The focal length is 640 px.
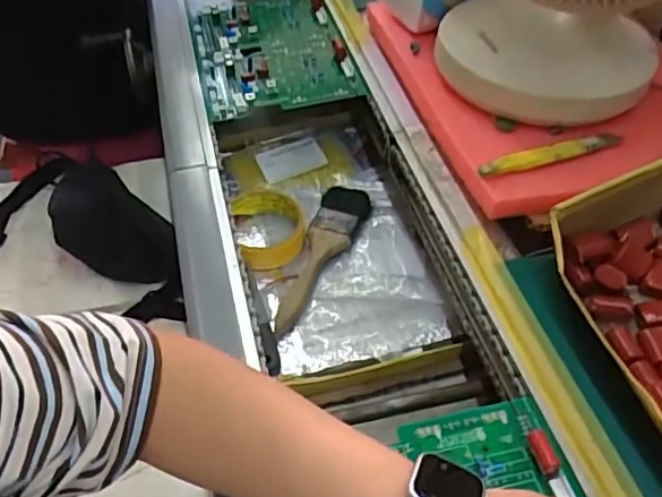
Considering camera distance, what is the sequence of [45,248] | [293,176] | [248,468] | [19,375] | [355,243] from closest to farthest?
1. [19,375]
2. [248,468]
3. [355,243]
4. [293,176]
5. [45,248]

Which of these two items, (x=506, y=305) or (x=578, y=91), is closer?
(x=506, y=305)

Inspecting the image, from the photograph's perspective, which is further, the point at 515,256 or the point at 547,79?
the point at 547,79

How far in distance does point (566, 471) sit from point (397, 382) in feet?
0.605

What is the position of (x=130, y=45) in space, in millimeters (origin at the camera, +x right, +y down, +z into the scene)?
(-255, -258, 801)

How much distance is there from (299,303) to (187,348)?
0.739ft

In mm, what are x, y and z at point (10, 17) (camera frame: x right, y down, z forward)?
(-427, -308, 826)

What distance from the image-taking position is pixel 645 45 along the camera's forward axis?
2.138 feet

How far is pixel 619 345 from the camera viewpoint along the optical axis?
1.465 ft

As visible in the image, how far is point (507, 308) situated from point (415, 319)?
0.118m

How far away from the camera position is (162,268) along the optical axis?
2.544ft

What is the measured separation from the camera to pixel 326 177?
725 mm

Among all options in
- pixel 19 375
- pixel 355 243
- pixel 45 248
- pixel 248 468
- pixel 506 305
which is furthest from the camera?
pixel 45 248

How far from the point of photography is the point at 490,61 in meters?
0.598

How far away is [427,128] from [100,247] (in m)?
0.432

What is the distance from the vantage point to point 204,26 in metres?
0.750

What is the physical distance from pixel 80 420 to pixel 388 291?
343mm

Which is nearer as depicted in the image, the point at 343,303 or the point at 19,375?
the point at 19,375

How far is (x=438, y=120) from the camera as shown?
617 mm

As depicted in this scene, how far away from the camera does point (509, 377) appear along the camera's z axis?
47.1 centimetres

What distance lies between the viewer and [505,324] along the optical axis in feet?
1.588

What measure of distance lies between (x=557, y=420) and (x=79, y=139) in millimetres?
813

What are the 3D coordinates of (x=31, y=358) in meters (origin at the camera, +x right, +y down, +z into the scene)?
(-0.149, 0.055, 0.304)
